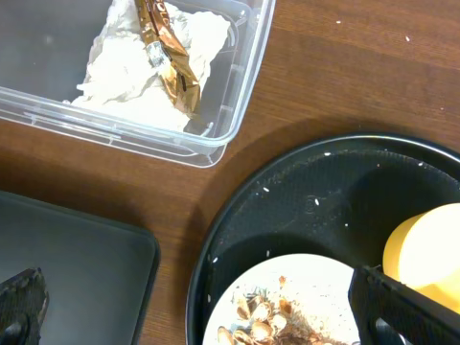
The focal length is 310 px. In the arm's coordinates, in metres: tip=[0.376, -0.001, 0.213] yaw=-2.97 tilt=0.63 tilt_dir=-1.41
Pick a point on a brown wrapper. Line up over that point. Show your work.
Brown wrapper: at (167, 53)
Going straight down, the gripper lands at: (197, 244)
Error right in the image ≈ -0.033 m
Error up in the image ≈ 0.180 m
Image right, in the arm's axes = (cos(yaw), sin(yaw)) = (cos(-2.97), sin(-2.97)) = (-0.985, -0.171)
Image up, in the arm's axes = (-sin(yaw), cos(yaw)) = (0.171, -0.985)
Move = error right × image right + error up × image up = -0.033 × (-0.985, -0.171) + 0.180 × (0.171, -0.985) = (0.063, -0.172) m
Target = tip + move = (0.376, -0.001) + (0.063, -0.172) = (0.439, -0.173) m
Length of the move = √(0.063² + (-0.172)²) = 0.183 m
Already lined up (within 0.02 m)? 0.183 ≥ 0.02, so no
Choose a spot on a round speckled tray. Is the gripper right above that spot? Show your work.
Round speckled tray: at (322, 204)
Going straight down, the gripper lands at: (197, 244)
Error right in the image ≈ 0.127 m
Error up in the image ≈ 0.042 m
Image right, in the arm's axes = (cos(yaw), sin(yaw)) = (cos(-2.97), sin(-2.97)) = (-0.985, -0.171)
Image up, in the arm's axes = (-sin(yaw), cos(yaw)) = (0.171, -0.985)
Move = error right × image right + error up × image up = 0.127 × (-0.985, -0.171) + 0.042 × (0.171, -0.985) = (-0.118, -0.063) m
Target = tip + move = (0.376, -0.001) + (-0.118, -0.063) = (0.258, -0.064) m
Length of the move = √((-0.118)² + (-0.063)²) = 0.134 m
Lined up (within 0.02 m)? 0.134 ≥ 0.02, so no
